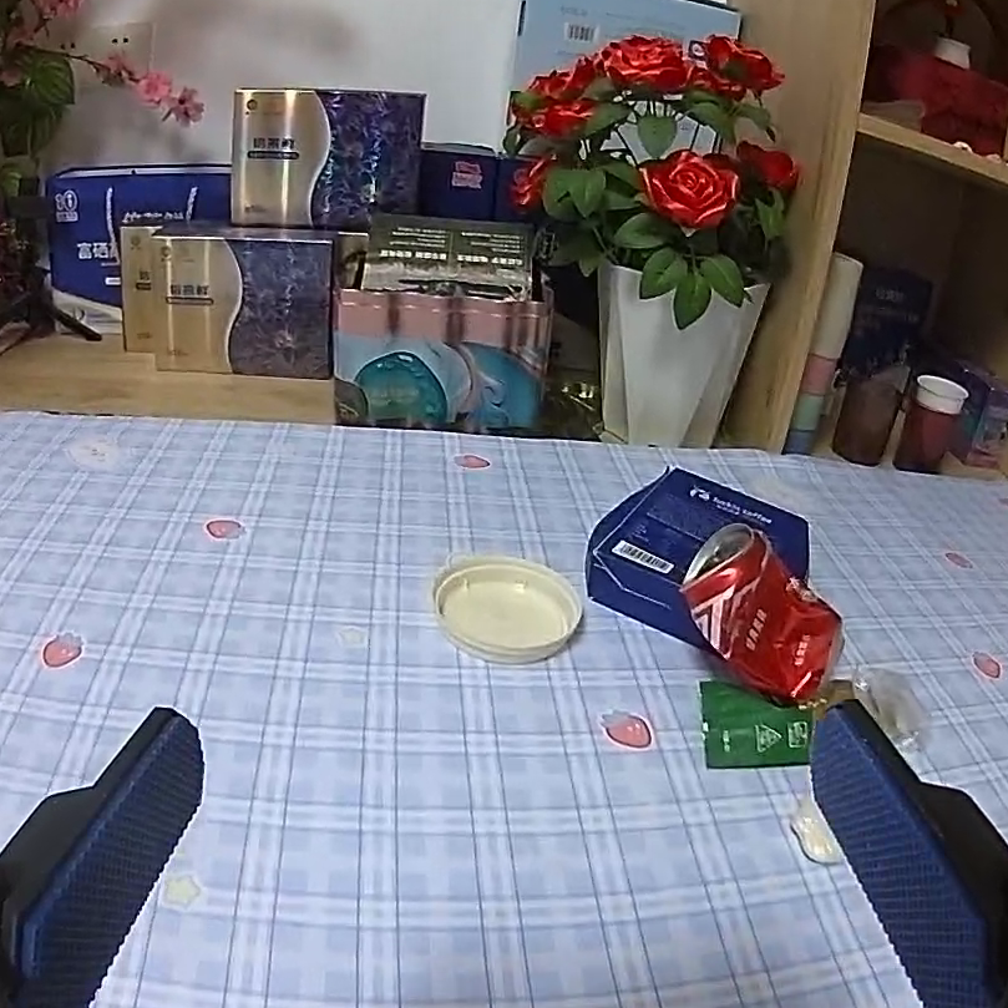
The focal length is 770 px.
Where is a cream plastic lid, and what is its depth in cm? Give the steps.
Pixel: (508, 609)
Opposite edges: (435, 609), (582, 609)
Span in the image = 582 - 435 = 147 px
Physical span ≈ 9.1 cm
Distance = focal length * physical span / span in the image = 770 * 9.1 / 147 = 47.7 cm
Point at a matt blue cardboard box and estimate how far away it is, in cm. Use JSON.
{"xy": [647, 542], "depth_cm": 49.4}
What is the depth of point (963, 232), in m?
0.952
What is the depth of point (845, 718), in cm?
10.2
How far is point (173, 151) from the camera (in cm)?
91.1
